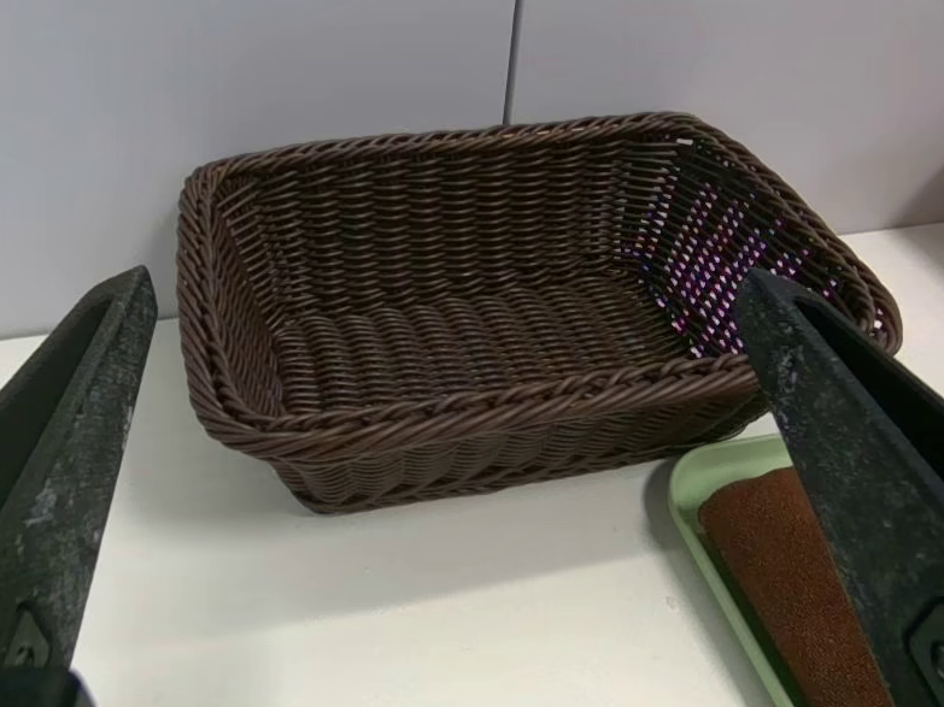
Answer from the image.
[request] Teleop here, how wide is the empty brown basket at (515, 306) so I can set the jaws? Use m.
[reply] About 0.19 m.
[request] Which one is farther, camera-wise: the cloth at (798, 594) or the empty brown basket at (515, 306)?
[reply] the empty brown basket
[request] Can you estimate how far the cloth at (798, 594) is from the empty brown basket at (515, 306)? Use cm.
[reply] Best guess: 22 cm.
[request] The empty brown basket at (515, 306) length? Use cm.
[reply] around 30 cm
